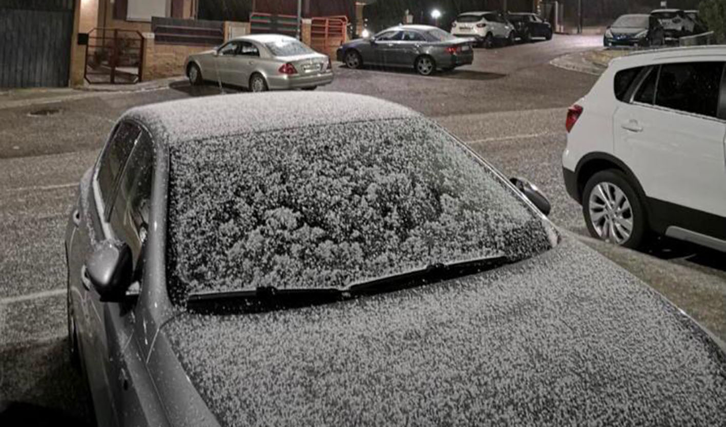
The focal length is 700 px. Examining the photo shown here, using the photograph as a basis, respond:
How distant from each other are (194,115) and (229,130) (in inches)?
13.6

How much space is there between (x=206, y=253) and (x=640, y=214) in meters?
4.35

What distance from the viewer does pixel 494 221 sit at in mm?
3137

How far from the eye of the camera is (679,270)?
217 inches

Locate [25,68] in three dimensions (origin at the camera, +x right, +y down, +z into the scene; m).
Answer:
(-9.57, -4.12, 19.75)

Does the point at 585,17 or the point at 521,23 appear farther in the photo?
the point at 585,17

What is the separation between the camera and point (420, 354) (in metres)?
2.18

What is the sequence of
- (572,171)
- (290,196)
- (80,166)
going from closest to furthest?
(290,196)
(572,171)
(80,166)

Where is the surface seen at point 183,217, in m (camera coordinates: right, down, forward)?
(-0.70, 0.01, 2.71)

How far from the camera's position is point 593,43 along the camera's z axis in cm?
3306

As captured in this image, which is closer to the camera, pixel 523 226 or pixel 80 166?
pixel 523 226

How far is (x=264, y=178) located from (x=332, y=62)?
2352cm

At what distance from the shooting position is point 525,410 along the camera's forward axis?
1.97 metres

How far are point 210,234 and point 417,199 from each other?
3.14 ft

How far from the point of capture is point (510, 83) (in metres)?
19.5

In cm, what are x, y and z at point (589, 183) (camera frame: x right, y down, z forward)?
(208, -28, 639)

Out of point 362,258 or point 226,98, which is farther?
point 226,98

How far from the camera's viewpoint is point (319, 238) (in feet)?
9.06

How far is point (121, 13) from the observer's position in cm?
2658

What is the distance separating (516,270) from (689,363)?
2.45 feet

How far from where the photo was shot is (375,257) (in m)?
2.75

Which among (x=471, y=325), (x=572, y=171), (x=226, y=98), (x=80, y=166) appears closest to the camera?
(x=471, y=325)

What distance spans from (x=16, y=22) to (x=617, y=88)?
18233 mm
